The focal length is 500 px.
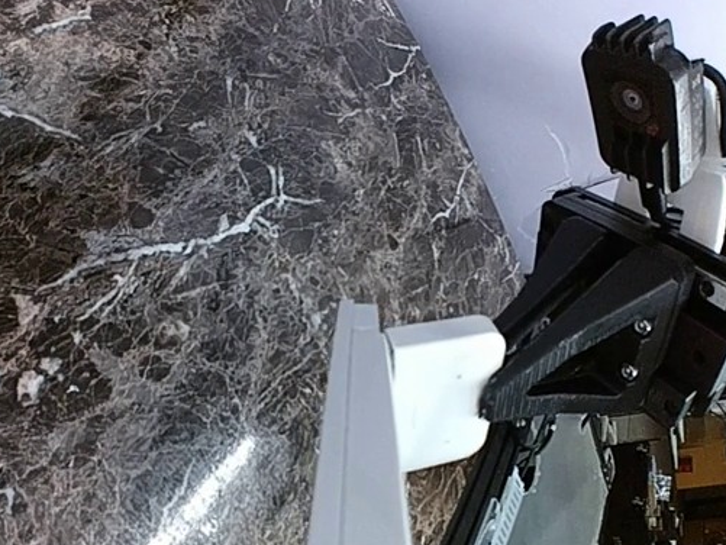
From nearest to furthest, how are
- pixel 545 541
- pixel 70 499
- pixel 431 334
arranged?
1. pixel 431 334
2. pixel 70 499
3. pixel 545 541

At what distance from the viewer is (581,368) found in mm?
175

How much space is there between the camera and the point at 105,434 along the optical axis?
211mm

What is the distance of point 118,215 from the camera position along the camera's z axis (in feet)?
0.807

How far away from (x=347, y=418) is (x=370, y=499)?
0.96 inches

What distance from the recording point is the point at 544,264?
0.171 meters

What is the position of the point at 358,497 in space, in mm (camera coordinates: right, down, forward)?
(-1, 35, 72)

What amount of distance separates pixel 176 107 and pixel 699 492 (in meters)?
5.388

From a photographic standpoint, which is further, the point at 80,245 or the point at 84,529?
the point at 80,245

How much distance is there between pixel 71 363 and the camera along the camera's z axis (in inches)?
8.18

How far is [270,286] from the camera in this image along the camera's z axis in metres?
0.324

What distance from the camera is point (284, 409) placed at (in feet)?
1.011

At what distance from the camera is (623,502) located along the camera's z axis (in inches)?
117.68

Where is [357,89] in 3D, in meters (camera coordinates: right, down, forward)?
(-0.005, -0.182, 0.472)

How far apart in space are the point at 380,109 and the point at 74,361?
1.276ft

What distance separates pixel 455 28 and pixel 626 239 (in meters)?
0.572

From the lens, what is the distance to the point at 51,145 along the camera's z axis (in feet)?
0.723

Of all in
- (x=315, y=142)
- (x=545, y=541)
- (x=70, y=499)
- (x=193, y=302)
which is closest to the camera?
(x=70, y=499)

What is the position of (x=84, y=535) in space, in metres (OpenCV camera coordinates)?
(-0.132, 0.123, 0.186)

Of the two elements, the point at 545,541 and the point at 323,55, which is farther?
the point at 545,541

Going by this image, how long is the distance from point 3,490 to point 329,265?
27.0cm

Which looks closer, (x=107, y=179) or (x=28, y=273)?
(x=28, y=273)

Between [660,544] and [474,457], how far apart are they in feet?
13.238
